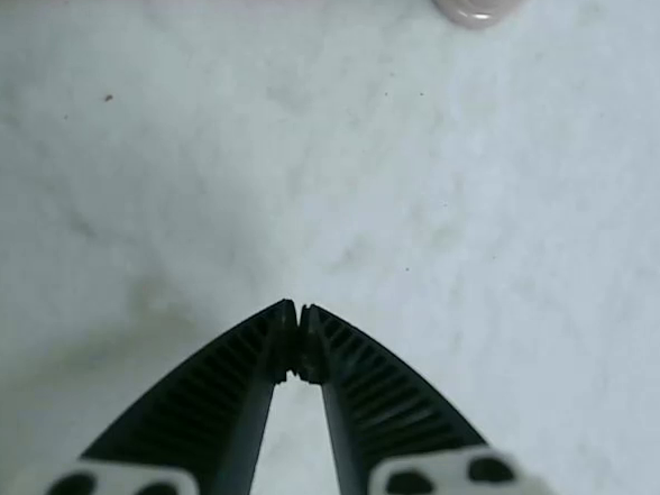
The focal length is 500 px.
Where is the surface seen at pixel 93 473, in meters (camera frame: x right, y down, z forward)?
(-0.036, 0.035, 0.078)

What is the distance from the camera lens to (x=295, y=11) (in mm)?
174

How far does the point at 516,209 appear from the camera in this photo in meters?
0.208

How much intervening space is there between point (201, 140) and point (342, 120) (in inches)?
2.02

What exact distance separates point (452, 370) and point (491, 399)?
2.2 centimetres

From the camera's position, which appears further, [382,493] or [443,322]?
[443,322]

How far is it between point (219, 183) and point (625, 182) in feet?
0.610

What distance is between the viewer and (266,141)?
0.558 ft

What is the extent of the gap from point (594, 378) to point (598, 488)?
49 mm

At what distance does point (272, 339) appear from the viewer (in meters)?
0.117

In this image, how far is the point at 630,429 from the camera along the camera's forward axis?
0.769 ft

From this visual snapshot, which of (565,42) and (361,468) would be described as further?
(565,42)

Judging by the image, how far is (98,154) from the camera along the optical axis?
0.494 ft

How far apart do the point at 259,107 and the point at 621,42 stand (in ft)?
0.586

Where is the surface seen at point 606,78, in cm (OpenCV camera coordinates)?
(12.6, -7.7, 23.0)

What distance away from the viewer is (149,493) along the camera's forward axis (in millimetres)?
76

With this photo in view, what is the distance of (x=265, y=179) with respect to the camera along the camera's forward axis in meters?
0.170

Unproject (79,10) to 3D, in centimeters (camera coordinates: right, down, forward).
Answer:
(-7.3, -6.9, 14.8)

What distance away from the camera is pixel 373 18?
7.23 inches

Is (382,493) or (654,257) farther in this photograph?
(654,257)

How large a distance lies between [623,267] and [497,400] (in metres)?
0.090
